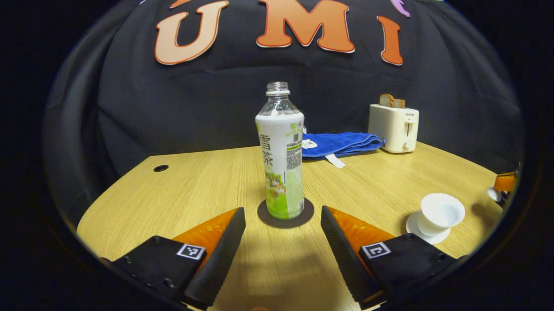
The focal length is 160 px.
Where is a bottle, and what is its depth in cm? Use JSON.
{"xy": [278, 118], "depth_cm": 17.3}
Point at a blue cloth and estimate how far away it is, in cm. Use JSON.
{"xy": [349, 143], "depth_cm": 49.6}
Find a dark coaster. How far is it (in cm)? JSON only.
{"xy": [280, 223], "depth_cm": 21.6}
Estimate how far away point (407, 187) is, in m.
0.260
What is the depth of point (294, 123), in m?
0.177
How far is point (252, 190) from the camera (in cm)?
31.9
